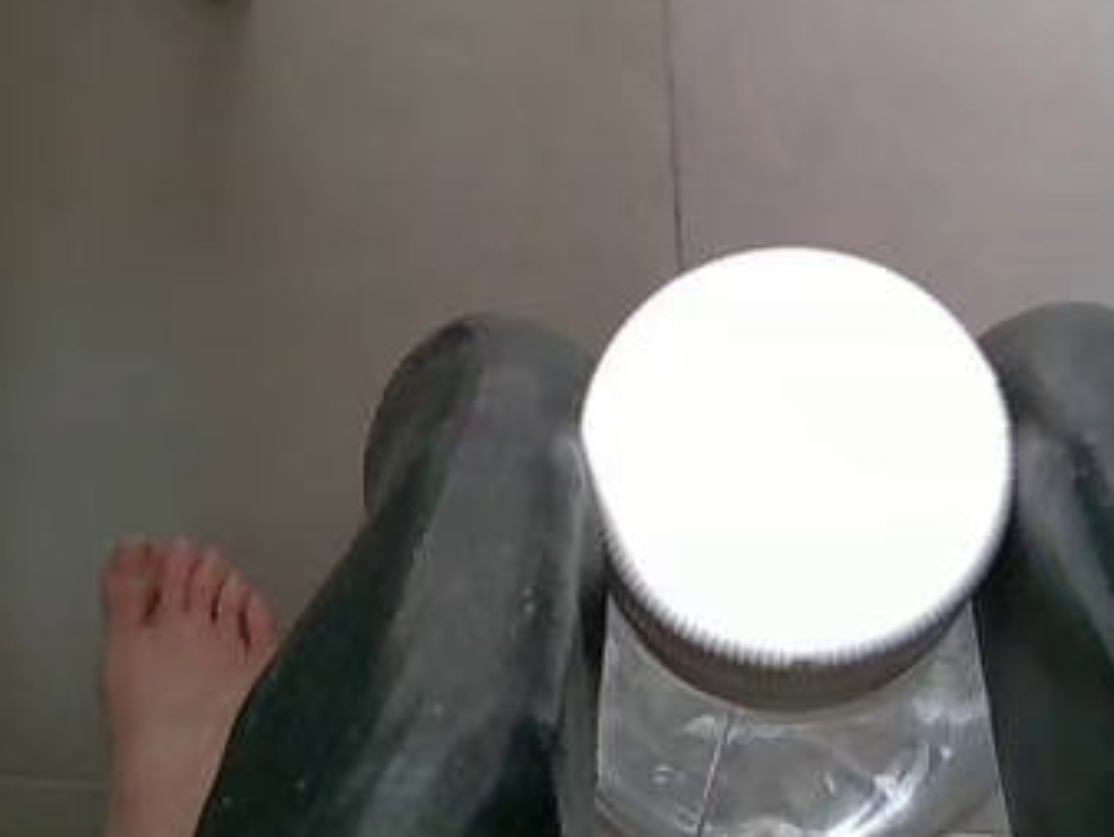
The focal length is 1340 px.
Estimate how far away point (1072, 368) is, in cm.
8.5
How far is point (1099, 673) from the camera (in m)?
0.067
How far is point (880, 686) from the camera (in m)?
0.087
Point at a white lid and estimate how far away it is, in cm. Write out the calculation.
Pixel: (795, 418)
Edges: (748, 252), (862, 687)
Apparent size = sqrt((862 - 748)^2 + (687 - 252)^2) = 450 px
Real size ≈ 2.9 cm
Depth = focal length * real size / apparent size = 1340 * 2.9 / 450 = 8.6 cm
